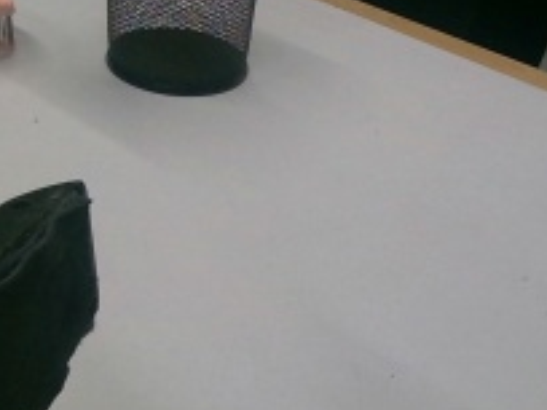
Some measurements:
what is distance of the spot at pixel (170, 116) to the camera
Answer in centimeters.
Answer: 30.3
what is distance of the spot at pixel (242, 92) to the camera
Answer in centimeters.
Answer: 33.6
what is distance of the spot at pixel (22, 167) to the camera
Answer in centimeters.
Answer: 25.3
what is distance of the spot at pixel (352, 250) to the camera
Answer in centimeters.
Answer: 23.9
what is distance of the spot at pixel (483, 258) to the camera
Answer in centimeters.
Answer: 24.7
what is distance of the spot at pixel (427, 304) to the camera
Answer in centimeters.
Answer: 22.1
